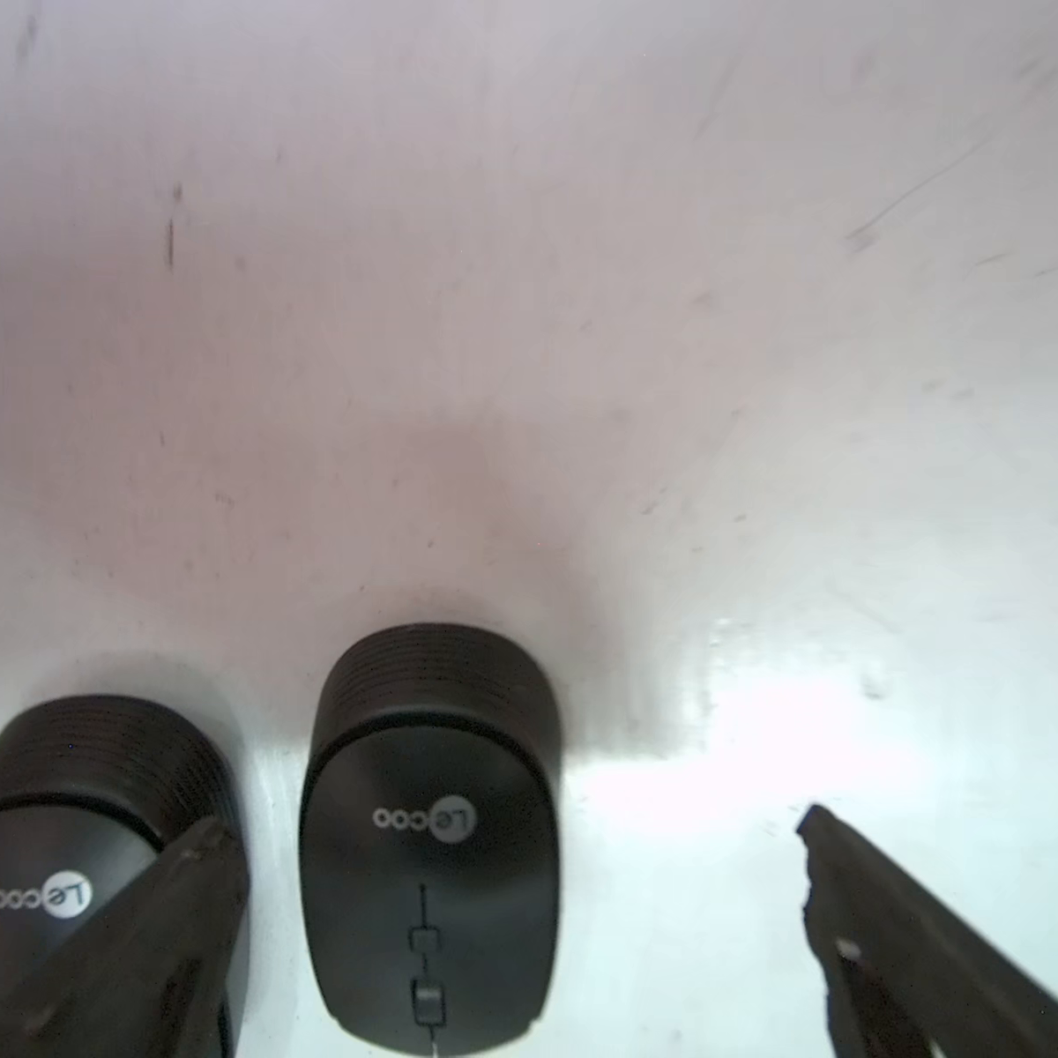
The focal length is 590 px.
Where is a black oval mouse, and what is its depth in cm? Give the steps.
Location: (429, 852)
Edges: (299, 838), (559, 842)
Size in the image = √((559 - 299)² + (842 - 838)²) = 260 px
Actual size ≈ 5.6 cm
Distance from the camera = focal length · actual size / size in the image = 590 · 5.6 / 260 = 12.7 cm
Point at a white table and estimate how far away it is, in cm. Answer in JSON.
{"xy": [491, 320], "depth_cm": 14.1}
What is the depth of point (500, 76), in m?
0.136
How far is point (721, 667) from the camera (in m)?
0.147
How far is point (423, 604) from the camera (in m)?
0.146
